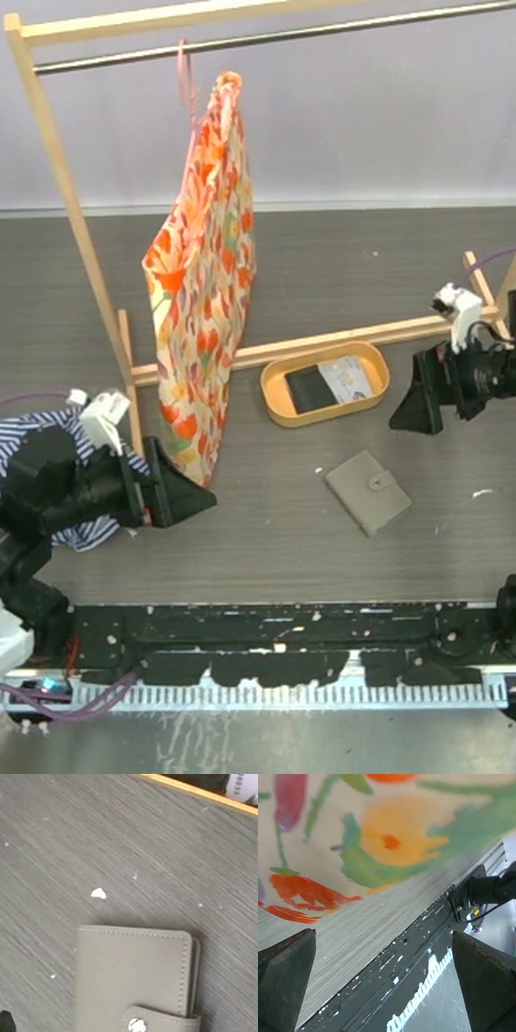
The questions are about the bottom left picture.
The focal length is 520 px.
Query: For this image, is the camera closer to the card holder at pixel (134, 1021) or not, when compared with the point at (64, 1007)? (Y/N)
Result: Y.
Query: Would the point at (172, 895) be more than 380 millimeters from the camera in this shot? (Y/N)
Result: N.
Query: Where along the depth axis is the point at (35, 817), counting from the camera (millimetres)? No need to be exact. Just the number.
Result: 348
